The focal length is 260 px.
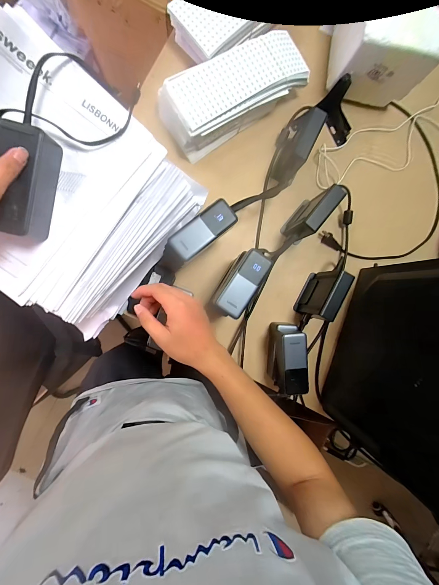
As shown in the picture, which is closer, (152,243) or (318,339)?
(152,243)

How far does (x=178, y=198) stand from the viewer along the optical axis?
419 millimetres

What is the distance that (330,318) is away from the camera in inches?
21.44

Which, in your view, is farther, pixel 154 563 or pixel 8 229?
pixel 8 229

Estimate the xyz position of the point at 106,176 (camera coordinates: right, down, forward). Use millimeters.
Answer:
(-157, -162, 366)

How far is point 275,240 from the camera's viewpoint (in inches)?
25.44

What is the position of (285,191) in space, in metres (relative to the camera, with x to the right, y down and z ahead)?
(0.161, -0.249, 0.645)

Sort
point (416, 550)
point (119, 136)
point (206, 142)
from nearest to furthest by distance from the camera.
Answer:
point (119, 136)
point (206, 142)
point (416, 550)

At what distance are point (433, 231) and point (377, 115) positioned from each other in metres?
0.329

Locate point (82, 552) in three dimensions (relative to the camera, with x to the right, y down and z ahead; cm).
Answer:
(-9.6, 18.1, 18.3)

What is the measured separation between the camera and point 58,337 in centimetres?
73.3

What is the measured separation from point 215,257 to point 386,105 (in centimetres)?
57.0

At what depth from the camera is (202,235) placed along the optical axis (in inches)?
18.66

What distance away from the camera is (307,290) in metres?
0.638

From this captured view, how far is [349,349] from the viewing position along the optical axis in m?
0.618

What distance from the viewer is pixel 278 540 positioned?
0.696 feet

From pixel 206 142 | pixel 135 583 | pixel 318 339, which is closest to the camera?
pixel 135 583

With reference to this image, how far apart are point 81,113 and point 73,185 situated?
0.095 metres

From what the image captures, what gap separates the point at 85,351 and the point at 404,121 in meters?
1.162

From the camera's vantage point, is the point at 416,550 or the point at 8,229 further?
the point at 416,550

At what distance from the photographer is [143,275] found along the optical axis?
0.584m

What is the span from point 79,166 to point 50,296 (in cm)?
18.8

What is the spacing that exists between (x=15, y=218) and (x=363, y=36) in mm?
680
